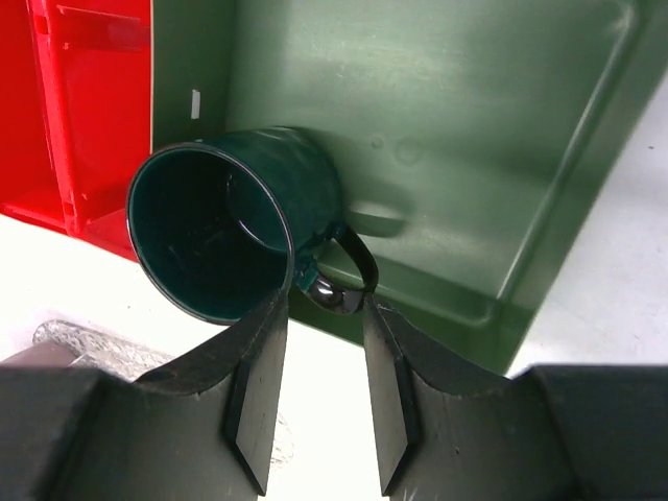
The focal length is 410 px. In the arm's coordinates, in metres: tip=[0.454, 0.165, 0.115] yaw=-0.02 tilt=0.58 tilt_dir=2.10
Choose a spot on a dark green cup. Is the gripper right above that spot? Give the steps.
Dark green cup: at (235, 213)
Spot straight below the gripper: (384, 218)
Offset right in the picture ≈ -0.094 m
Offset up in the picture ≈ -0.004 m
Picture right, in the arm's axes = (cos(yaw), sin(yaw)) = (cos(-0.02), sin(-0.02)) = (1.000, -0.020)
Picture up, in the arm's axes = (-sin(yaw), cos(yaw)) = (0.020, 1.000)
Move = offset right × picture right + offset up × picture up = -0.094 × (1.000, -0.020) + (-0.004) × (0.020, 1.000) = (-0.094, -0.002) m
Goal = tip + move = (0.454, 0.165) + (-0.094, -0.002) = (0.360, 0.163) m
Length of the move = √((-0.094)² + (-0.002)²) = 0.094 m
Lined up (within 0.02 m)? 0.094 ≥ 0.02, so no
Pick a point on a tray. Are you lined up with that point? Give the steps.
Tray: at (474, 122)
Spot straight below the gripper: (384, 218)
Offset right in the picture ≈ 0.044 m
Offset up in the picture ≈ 0.056 m
Picture right, in the arm's axes = (cos(yaw), sin(yaw)) = (cos(-0.02), sin(-0.02)) = (1.000, -0.020)
Picture up, in the arm's axes = (-sin(yaw), cos(yaw)) = (0.020, 1.000)
Move = offset right × picture right + offset up × picture up = 0.044 × (1.000, -0.020) + 0.056 × (0.020, 1.000) = (0.045, 0.055) m
Goal = tip + move = (0.454, 0.165) + (0.045, 0.055) = (0.499, 0.220) m
Length of the move = √(0.045² + 0.055²) = 0.071 m
Lined up (within 0.02 m)? 0.071 ≥ 0.02, so no
